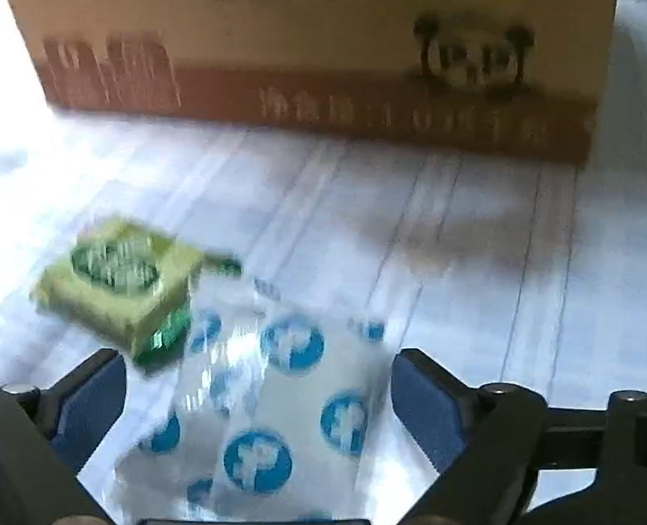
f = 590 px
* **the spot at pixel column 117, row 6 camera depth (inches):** 9
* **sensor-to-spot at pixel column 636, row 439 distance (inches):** 3
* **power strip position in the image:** No power strip visible
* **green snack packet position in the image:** column 120, row 281
